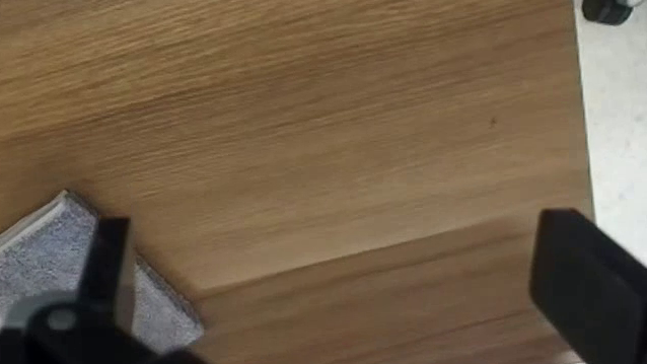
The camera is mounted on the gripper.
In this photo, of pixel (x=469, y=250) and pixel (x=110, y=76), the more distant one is pixel (x=469, y=250).
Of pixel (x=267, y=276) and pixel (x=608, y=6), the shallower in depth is pixel (x=267, y=276).
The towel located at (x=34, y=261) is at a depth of 22.6in.
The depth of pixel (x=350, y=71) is 21.8in.
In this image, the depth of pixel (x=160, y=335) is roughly 23.7in.
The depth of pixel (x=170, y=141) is 22.0in.
